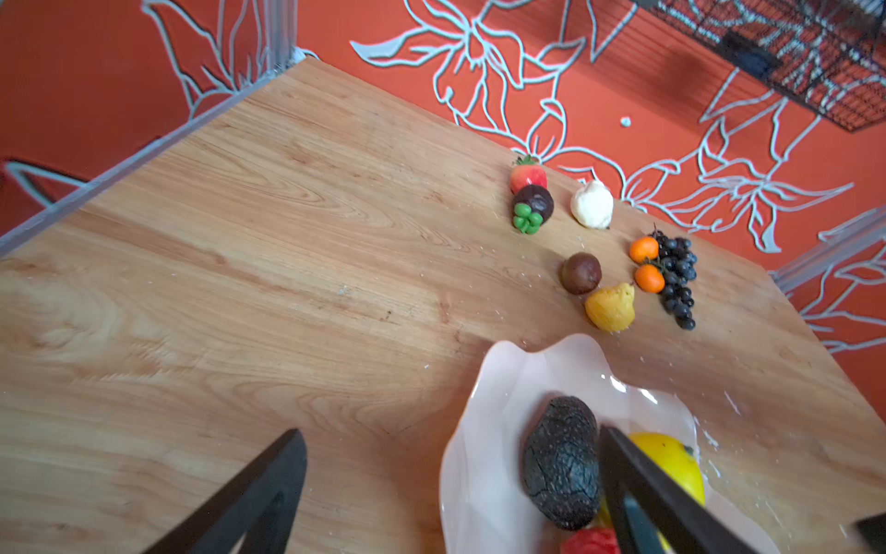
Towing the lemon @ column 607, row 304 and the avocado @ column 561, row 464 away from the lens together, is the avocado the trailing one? Yes
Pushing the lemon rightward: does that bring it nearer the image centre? No
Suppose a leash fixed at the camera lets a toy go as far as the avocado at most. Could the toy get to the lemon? No
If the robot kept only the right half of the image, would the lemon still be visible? Yes
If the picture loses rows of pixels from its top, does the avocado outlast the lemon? Yes
